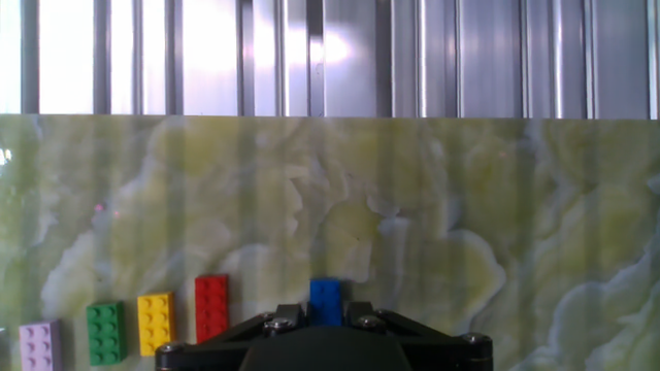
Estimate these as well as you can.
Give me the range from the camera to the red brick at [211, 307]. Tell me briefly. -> The red brick at [211, 307] is at a depth of 25.3 cm.
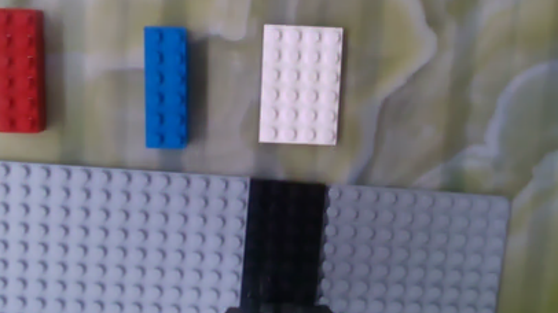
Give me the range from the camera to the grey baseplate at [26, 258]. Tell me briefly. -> The grey baseplate at [26, 258] is at a depth of 26.4 cm.
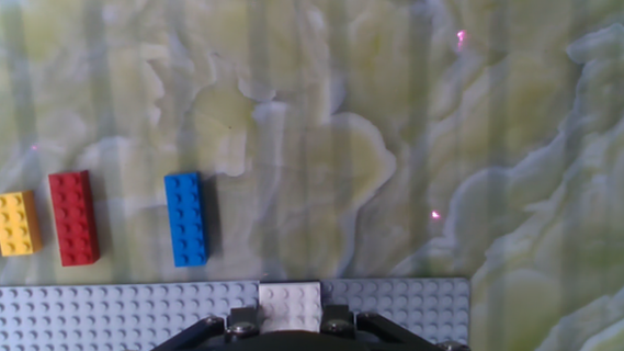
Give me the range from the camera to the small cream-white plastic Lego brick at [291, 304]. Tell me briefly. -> The small cream-white plastic Lego brick at [291, 304] is at a depth of 25.0 cm.
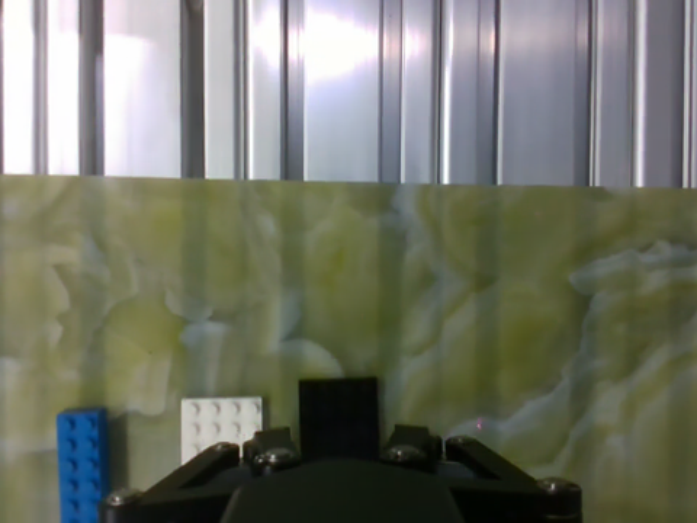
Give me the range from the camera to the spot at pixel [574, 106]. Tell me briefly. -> The spot at pixel [574, 106] is at a depth of 26.9 cm.
